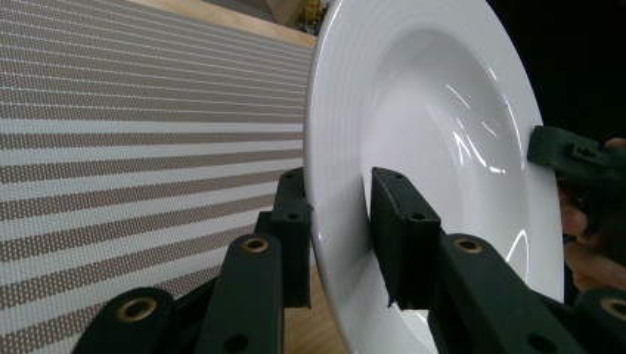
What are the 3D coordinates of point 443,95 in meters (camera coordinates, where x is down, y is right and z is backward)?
(-0.047, 0.074, -0.181)

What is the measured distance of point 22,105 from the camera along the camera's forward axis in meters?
0.203

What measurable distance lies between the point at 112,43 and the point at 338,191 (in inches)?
11.11

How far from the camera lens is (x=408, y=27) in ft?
0.415

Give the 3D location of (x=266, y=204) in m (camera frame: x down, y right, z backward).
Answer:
(0.023, -0.040, -0.278)

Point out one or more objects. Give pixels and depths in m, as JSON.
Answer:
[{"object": "plate", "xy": [436, 139], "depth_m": 0.180}]

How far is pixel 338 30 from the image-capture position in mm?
93

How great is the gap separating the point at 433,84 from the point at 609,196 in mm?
149

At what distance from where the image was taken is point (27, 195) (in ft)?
0.587

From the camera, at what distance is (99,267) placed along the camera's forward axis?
18.1 cm

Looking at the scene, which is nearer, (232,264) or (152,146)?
(232,264)

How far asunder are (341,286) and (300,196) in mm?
28

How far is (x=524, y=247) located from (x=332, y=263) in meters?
0.160

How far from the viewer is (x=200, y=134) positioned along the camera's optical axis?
10.87 inches

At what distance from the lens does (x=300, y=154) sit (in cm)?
34.3

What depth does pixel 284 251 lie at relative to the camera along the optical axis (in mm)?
78

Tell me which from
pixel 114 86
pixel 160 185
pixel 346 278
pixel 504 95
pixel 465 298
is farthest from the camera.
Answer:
pixel 114 86

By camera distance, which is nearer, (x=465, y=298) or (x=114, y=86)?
(x=465, y=298)
